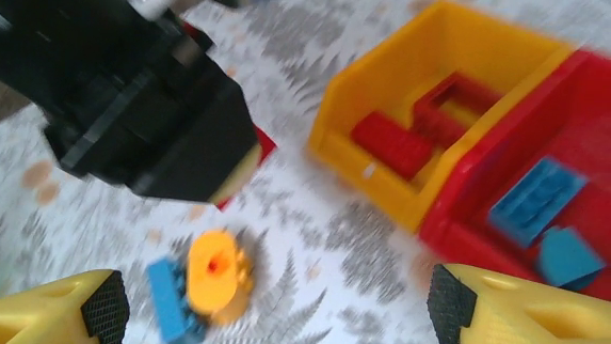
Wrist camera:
**Moving the center of a region of interest from the blue brick seen at (x=569, y=264) over to the yellow lego seen at (x=219, y=267), is the horizontal move to the right or left?**
left

**If a reach ended at the blue lego seen at (x=541, y=194) instead of the yellow lego seen at (x=219, y=267), which way must the arm go to fix it, left or right?**
left

**If this photo were rotated 180 degrees, which would then sit nearer the top edge, the blue lego seen at (x=541, y=194) or the blue brick seen at (x=569, y=264)?**
the blue brick

**Suppose you tipped the photo onto its side so its top edge faced right. Which of the blue lego seen at (x=541, y=194) or the blue brick seen at (x=569, y=264) would sit nearer the left edge?**
the blue brick

